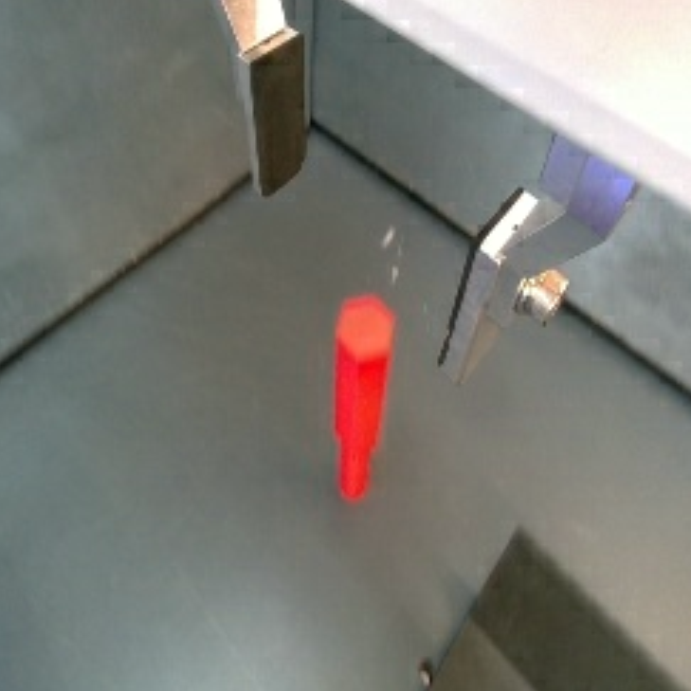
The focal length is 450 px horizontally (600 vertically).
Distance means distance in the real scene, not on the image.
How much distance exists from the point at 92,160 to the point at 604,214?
0.31 m

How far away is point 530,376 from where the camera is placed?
28.5 centimetres

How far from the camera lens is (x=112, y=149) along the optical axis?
30.4cm

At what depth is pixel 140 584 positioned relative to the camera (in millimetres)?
217

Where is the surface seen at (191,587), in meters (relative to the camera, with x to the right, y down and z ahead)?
(-0.076, 0.090, 0.218)

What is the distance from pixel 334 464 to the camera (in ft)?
0.82

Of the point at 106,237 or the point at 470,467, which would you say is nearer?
the point at 470,467

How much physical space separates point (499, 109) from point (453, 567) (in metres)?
0.24

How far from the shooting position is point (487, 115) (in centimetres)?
32.7

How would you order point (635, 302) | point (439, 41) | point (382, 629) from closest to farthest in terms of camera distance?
point (439, 41) < point (382, 629) < point (635, 302)

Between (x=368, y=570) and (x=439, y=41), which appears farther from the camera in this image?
(x=368, y=570)

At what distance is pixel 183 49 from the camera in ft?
1.08

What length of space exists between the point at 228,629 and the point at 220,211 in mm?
233

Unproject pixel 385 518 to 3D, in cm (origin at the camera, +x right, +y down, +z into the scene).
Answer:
(2.1, 6.9, 23.8)

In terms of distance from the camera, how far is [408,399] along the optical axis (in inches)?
10.77

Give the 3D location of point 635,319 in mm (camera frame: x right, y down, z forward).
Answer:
(187, -12, 289)

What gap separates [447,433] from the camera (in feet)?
0.86

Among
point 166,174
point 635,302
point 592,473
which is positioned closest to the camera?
point 592,473

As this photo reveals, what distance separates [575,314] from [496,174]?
9.4 centimetres

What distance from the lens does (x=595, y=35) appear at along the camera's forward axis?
6.3 centimetres

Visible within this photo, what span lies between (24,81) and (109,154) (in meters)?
0.06

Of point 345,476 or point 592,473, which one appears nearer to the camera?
point 345,476

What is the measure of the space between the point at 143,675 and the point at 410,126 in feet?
1.06
